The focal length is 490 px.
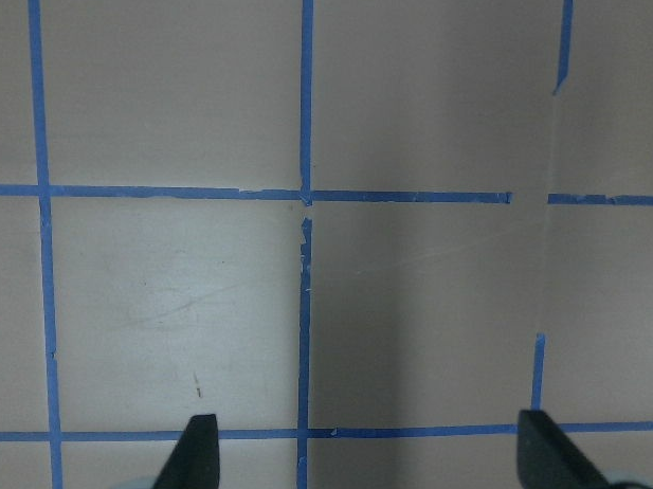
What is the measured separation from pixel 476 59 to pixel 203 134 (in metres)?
0.26

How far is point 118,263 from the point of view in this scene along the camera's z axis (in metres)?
0.46

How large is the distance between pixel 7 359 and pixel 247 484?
0.853 ft

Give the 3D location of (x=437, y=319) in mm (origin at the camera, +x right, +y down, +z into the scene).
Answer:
(110, 74, 485)

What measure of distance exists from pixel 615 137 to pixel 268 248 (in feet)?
1.16

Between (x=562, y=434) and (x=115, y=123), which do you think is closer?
(x=562, y=434)

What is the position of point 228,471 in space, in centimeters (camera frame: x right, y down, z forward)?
(-9.9, 22.8, 49.1)

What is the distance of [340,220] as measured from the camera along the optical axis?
0.47 metres

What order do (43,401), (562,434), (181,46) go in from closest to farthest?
(562,434) → (181,46) → (43,401)

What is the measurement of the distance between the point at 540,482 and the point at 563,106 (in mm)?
426

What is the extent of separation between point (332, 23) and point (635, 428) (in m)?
0.51

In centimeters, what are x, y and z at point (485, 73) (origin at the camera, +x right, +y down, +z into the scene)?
(14.8, -16.0, 45.9)

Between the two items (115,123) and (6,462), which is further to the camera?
(6,462)

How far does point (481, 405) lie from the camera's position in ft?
1.64

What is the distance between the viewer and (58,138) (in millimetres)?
440

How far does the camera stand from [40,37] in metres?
0.43

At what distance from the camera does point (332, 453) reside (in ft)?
1.63

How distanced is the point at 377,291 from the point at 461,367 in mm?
118

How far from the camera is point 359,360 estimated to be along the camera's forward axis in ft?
1.59

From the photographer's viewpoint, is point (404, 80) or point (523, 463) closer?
point (523, 463)

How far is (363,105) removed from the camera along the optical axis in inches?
17.91

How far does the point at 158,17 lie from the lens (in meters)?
0.43

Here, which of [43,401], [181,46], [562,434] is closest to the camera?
[562,434]
